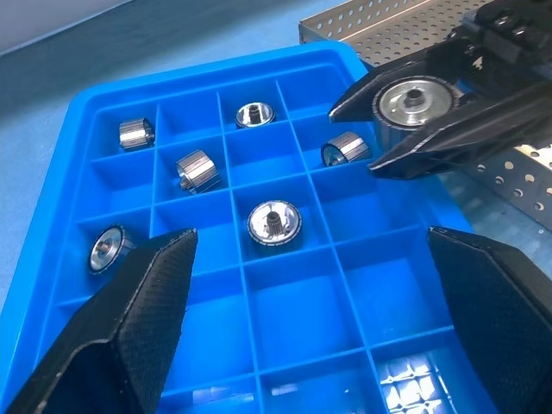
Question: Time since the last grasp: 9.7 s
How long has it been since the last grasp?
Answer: It has been 9.7 seconds since the last grasp.

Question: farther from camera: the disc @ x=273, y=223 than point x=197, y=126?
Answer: No.

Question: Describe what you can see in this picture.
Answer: A blue compartmented tray holds several short metallic cylinders, while a black gripper at the upper right holds another one and two dark fingers reach in from the bottom corners.

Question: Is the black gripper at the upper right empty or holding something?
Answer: Holding a metallic cylinder

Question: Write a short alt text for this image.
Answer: Black gripper holding a metal part beside a blue divided tray.

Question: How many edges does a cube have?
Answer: Twelve edges

